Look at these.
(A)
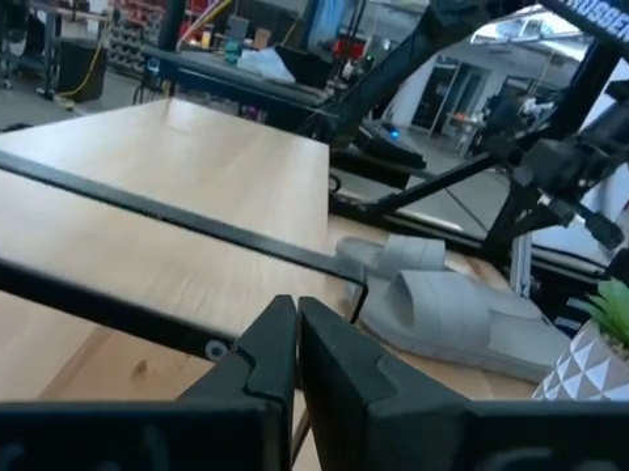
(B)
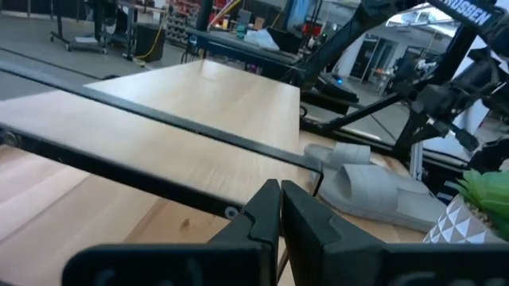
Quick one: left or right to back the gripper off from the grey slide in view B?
Left
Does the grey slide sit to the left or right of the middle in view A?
Right
